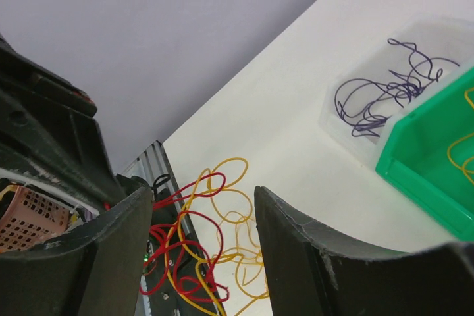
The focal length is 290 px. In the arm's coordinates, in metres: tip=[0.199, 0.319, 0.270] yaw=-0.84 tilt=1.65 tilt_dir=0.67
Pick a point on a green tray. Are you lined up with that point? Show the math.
Green tray: at (418, 130)
Where the gripper would land if it went straight down: (350, 313)
Offset right in the picture ≈ 0.140 m
Offset up in the picture ≈ 0.139 m
Picture right, in the arm's axes = (cos(yaw), sin(yaw)) = (cos(-0.84), sin(-0.84)) = (0.667, -0.745)
Picture up, in the arm's axes = (-sin(yaw), cos(yaw)) = (0.745, 0.667)
Move = offset right * picture right + offset up * picture up = 0.140 * (0.667, -0.745) + 0.139 * (0.745, 0.667) = (0.197, -0.012) m
New position = tip + move = (0.199, 0.319) + (0.197, -0.012) = (0.396, 0.307) m
Distance to move = sqrt(0.197^2 + (-0.012)^2) = 0.197 m
Lined up (within 0.02 m)? 0.197 >= 0.02, so no
